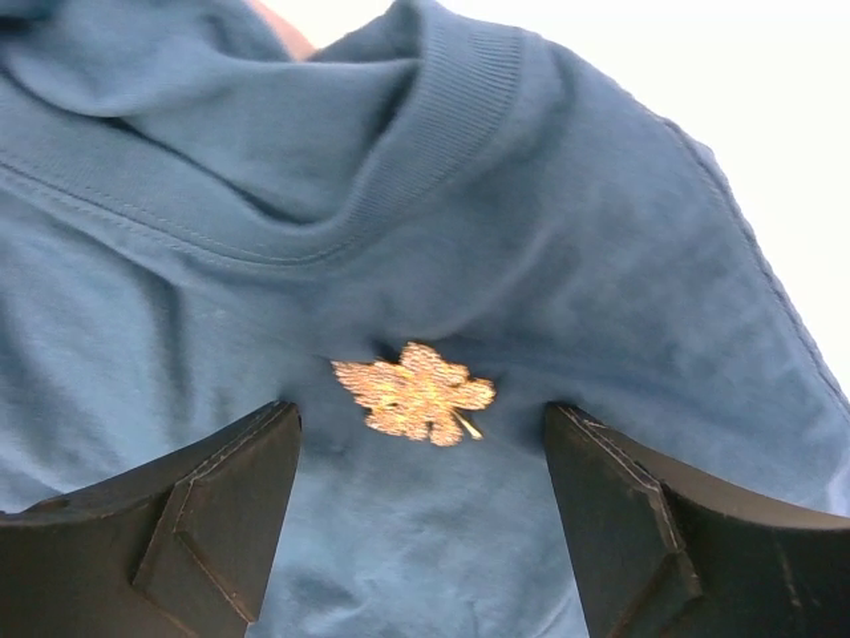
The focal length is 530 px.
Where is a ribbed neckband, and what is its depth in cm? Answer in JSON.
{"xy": [458, 103], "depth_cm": 10.7}
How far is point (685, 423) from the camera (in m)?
0.142
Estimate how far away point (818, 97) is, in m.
0.115
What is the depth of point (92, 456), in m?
0.156
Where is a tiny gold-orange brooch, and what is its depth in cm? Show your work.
Location: (415, 399)
Edge pixels: (337, 374), (484, 407)
Span in the image = √((484 - 337)² + (407 - 374)²) = 151 px
Actual span ≈ 4.1 cm
Depth = focal length · actual span / span in the image = 530 · 4.1 / 151 = 14.4 cm
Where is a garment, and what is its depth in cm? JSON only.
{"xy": [234, 218], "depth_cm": 11.6}
